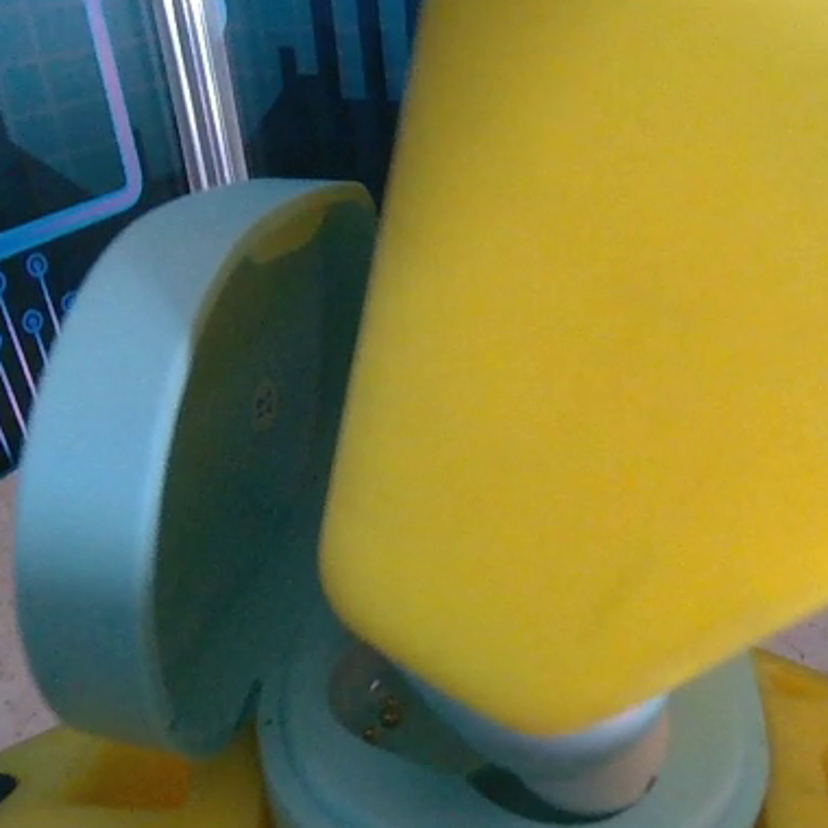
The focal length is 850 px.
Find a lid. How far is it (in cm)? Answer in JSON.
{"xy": [225, 565], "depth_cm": 6.6}
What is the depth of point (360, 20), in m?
0.663
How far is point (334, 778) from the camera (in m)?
0.054
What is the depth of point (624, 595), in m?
0.033
